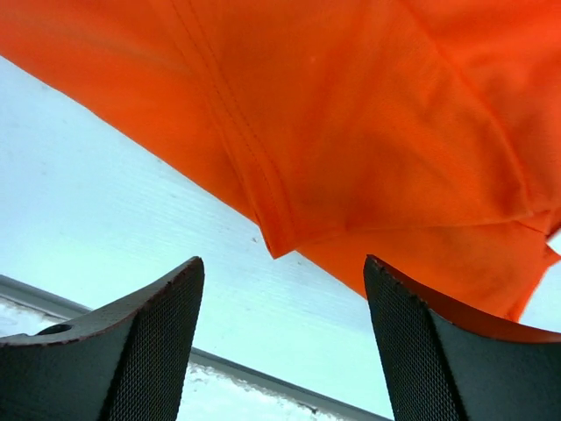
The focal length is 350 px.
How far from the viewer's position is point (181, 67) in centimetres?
17.2

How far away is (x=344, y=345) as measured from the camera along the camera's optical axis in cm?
24.0

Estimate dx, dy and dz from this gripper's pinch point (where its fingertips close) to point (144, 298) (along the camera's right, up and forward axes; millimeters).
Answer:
(-40, -6, -51)

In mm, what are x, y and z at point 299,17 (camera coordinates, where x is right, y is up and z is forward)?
(5, 88, 152)

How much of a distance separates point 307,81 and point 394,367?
0.425 feet

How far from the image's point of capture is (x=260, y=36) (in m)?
0.158

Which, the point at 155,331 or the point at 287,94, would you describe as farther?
the point at 287,94

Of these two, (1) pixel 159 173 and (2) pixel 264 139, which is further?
(1) pixel 159 173

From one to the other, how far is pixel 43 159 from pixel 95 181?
0.035 metres

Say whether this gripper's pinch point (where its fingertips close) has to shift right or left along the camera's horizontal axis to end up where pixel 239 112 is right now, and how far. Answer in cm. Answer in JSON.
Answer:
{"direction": "left", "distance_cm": 2.3}

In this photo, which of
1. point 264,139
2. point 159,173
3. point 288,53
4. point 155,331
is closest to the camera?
point 155,331

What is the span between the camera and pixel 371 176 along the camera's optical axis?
0.587 feet

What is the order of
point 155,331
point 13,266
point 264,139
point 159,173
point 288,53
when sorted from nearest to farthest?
1. point 155,331
2. point 288,53
3. point 264,139
4. point 159,173
5. point 13,266

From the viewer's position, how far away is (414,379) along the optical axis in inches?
3.75

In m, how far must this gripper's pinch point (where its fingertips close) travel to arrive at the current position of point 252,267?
0.079

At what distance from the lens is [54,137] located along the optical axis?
20.7cm

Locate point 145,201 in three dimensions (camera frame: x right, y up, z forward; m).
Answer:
(-0.089, 0.009, 0.216)

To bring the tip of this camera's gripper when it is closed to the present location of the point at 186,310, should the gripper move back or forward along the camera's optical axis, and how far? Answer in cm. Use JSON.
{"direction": "back", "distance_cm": 2.4}

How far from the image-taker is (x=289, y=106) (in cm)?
17.3

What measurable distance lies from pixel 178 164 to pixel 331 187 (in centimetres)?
8.9

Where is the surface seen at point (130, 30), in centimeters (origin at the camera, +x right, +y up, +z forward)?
(-7.6, 9.0, 16.5)

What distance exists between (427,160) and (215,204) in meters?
0.121

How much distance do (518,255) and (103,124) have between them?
0.789 ft

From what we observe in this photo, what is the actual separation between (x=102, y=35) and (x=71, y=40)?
0.019m

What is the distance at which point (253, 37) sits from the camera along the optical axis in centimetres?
15.9

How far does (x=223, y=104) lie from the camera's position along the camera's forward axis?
17.6 centimetres

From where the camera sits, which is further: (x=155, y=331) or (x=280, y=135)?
(x=280, y=135)
